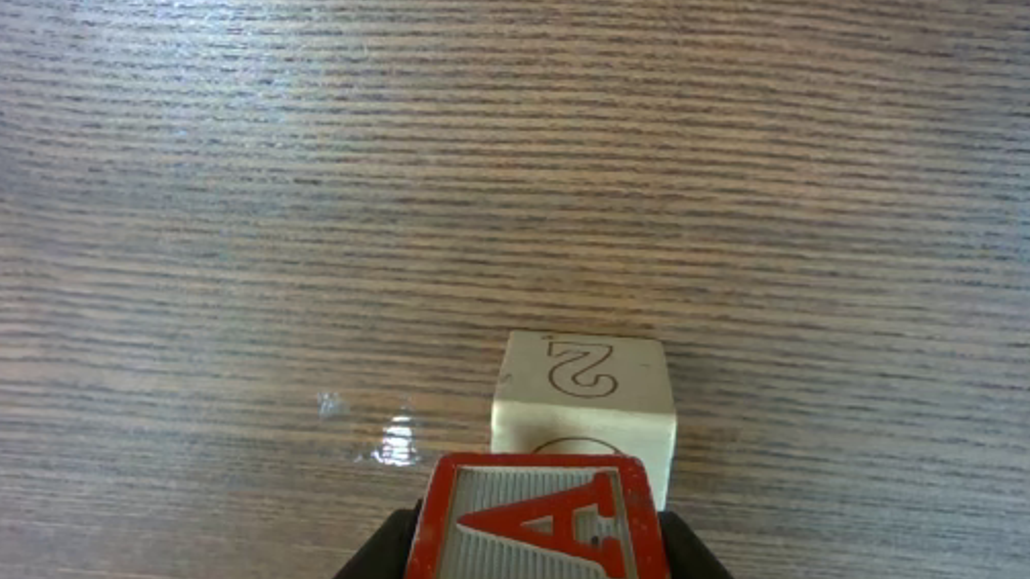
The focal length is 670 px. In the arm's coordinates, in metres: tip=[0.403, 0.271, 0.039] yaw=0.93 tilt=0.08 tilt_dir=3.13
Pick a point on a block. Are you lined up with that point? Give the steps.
Block: pixel (584, 397)
Spot straight below the gripper: (552, 385)
Gap right in the picture ≈ 0.005 m
Gap up in the picture ≈ 0.011 m
Picture right, in the arm's axes = (cos(yaw), sin(yaw)) = (cos(0.93), sin(0.93)) = (0.598, 0.802)
Picture up, in the arm's axes = (-sin(yaw), cos(yaw)) = (-0.802, 0.598)
Move = gap right × picture right + gap up × picture up = 0.005 × (0.598, 0.802) + 0.011 × (-0.802, 0.598) = (-0.006, 0.011) m
Goal = tip + move = (0.403, 0.271) + (-0.006, 0.011) = (0.397, 0.282) m
Length of the move = √((-0.006)² + 0.011²) = 0.013 m
Lined up (within 0.02 m)? 0.013 < 0.02, so yes
